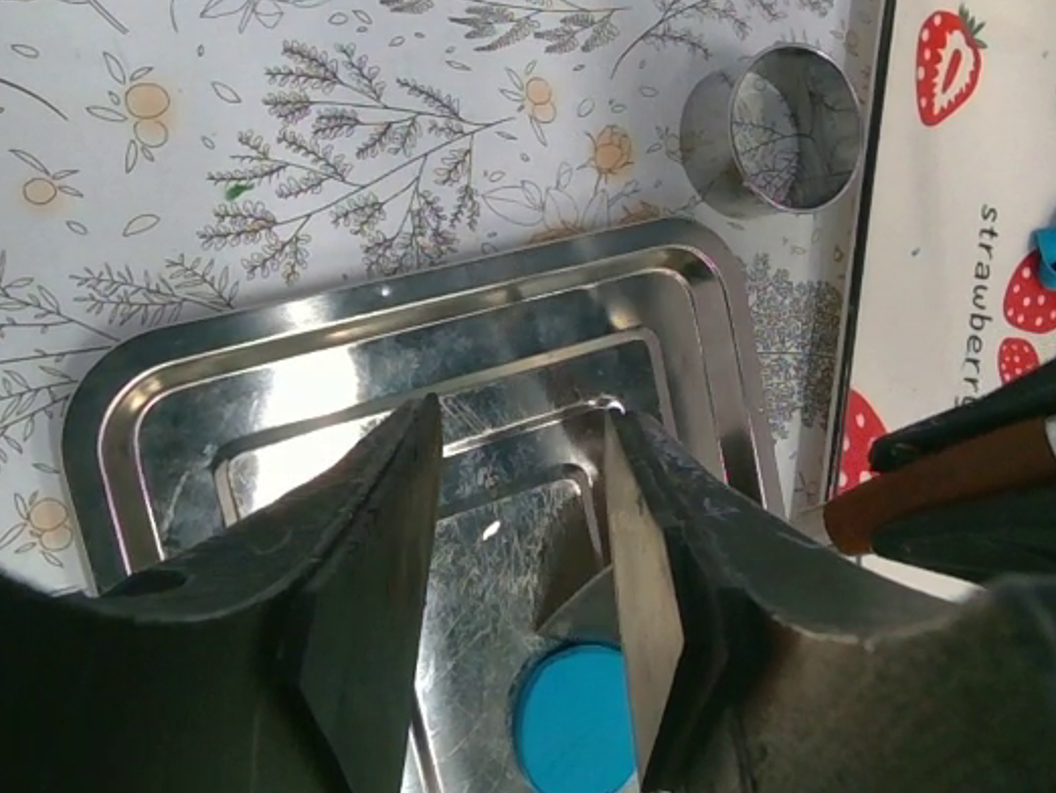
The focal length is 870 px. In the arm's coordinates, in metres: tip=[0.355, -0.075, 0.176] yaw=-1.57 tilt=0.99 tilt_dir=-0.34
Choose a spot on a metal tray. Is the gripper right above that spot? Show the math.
Metal tray: pixel (551, 332)
Where the gripper would land: (310, 390)
Error right in the image ≈ 0.092 m
Error up in the image ≈ 0.021 m
Image right, in the arm's axes = (cos(yaw), sin(yaw)) = (cos(-1.57), sin(-1.57)) = (0.001, -1.000)
Image up, in the arm's axes = (-sin(yaw), cos(yaw)) = (1.000, 0.001)
Move = error right × image right + error up × image up = 0.092 × (0.001, -1.000) + 0.021 × (1.000, 0.001) = (0.021, -0.092) m
Target = tip + move = (0.355, -0.075) + (0.021, -0.092) = (0.376, -0.167) m
Length of the move = √(0.021² + (-0.092)²) = 0.094 m
Lined up (within 0.02 m)? 0.094 ≥ 0.02, so no
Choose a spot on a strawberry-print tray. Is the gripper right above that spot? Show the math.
Strawberry-print tray: pixel (1004, 39)
Where the gripper would land: (310, 390)
Error right in the image ≈ 0.353 m
Error up in the image ≈ 0.176 m
Image right, in the arm's axes = (cos(yaw), sin(yaw)) = (cos(-1.57), sin(-1.57)) = (0.001, -1.000)
Image up, in the arm's axes = (-sin(yaw), cos(yaw)) = (1.000, 0.001)
Move = error right × image right + error up × image up = 0.353 × (0.001, -1.000) + 0.176 × (1.000, 0.001) = (0.176, -0.353) m
Target = tip + move = (0.355, -0.075) + (0.176, -0.353) = (0.531, -0.428) m
Length of the move = √(0.176² + (-0.353)²) = 0.394 m
Lined up (within 0.02 m)? 0.394 ≥ 0.02, so no
